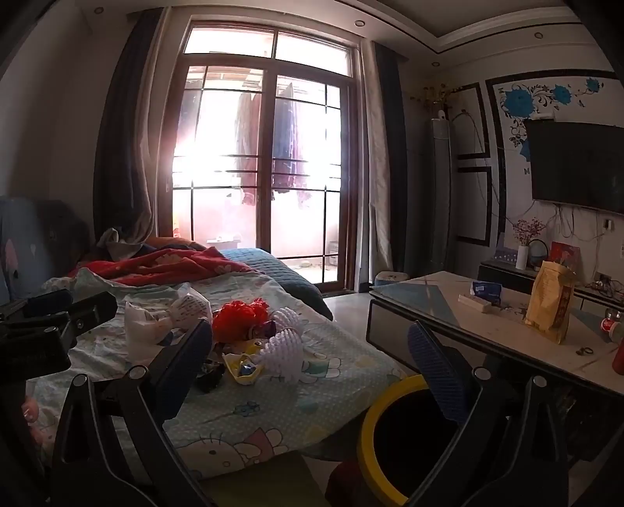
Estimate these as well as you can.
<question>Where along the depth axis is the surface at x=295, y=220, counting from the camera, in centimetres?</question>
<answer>210.0 cm</answer>
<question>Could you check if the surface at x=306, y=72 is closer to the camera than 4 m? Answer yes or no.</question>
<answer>yes</answer>
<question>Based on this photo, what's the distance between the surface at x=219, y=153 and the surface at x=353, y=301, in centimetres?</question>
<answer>171.0 cm</answer>
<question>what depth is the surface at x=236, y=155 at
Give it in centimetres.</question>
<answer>176.2 cm</answer>
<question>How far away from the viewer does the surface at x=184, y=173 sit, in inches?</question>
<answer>63.0 in</answer>
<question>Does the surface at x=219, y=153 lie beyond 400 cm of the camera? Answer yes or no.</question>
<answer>no</answer>
